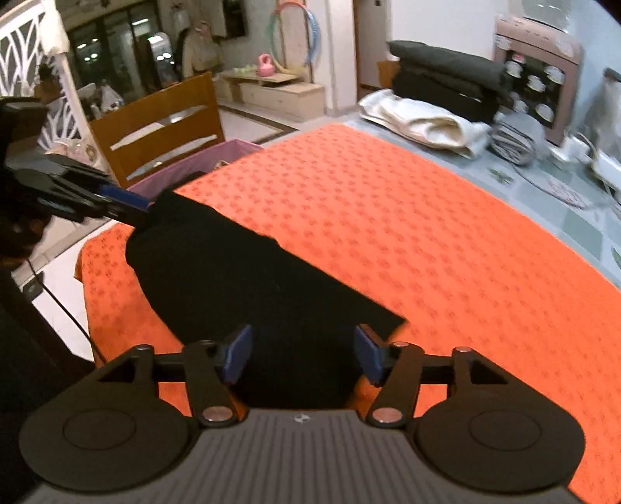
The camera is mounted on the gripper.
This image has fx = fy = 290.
(1) what depth is the surface at x=229, y=36 at
Solution: Around 301.0 cm.
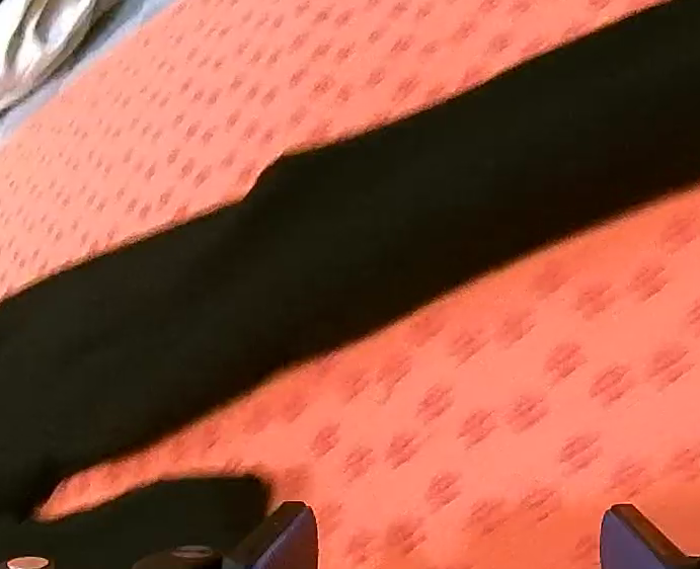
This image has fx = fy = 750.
(2) what depth is the surface at x=580, y=19 at
Solution: Around 27.7 cm.
